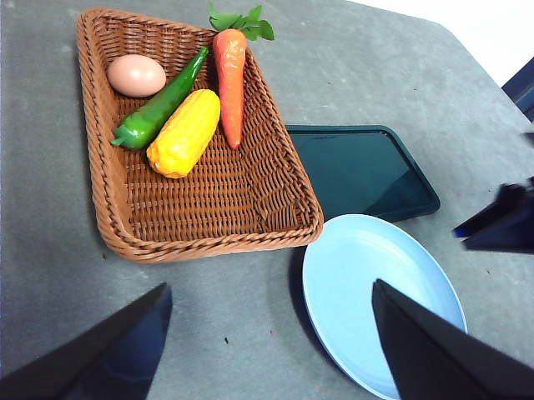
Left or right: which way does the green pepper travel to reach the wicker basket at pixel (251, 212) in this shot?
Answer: Right.
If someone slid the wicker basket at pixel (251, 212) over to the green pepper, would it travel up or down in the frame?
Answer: Up.
